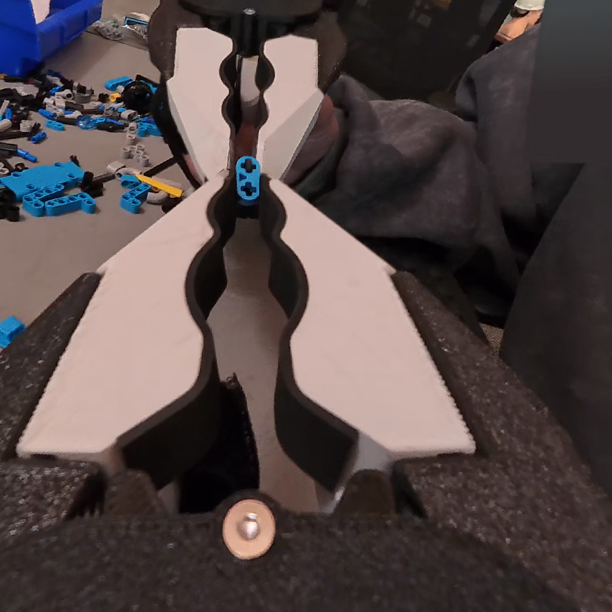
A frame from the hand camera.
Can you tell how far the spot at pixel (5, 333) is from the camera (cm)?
21.3 centimetres.
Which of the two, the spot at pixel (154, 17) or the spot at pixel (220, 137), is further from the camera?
The spot at pixel (154, 17).
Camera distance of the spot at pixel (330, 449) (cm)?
7.5 centimetres.
